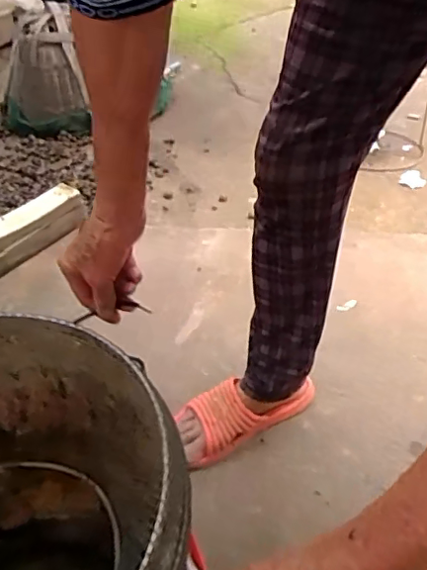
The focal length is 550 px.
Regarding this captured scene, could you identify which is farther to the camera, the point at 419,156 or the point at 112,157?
the point at 419,156

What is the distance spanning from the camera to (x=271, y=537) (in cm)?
70.2

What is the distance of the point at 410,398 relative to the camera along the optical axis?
0.814m

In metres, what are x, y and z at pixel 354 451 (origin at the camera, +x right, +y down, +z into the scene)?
(0.198, 0.226, 0.770)

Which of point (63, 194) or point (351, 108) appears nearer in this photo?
point (351, 108)

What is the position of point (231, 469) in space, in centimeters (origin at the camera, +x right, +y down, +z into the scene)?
(2.8, 24.0, 75.4)

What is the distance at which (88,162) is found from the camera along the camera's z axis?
5.073ft

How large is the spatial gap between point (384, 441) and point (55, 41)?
4.612 feet

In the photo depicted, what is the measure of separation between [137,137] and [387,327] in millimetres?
620

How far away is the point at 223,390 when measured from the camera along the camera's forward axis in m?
0.778

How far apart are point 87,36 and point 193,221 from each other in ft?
2.968

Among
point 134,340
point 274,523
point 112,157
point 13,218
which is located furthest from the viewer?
point 13,218

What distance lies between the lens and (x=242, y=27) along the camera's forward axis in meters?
2.406

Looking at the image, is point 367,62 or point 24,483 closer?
point 367,62

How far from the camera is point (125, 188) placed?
0.467 metres

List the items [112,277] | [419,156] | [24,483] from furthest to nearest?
1. [419,156]
2. [24,483]
3. [112,277]

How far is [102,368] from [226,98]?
163.3cm

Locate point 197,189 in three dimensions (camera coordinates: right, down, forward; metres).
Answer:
(-0.037, -0.255, 1.424)

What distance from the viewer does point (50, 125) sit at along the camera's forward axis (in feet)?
5.499

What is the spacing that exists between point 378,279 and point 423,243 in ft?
0.503

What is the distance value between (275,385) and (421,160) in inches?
38.48

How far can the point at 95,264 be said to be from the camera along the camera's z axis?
0.489m

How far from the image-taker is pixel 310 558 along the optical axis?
0.301 m
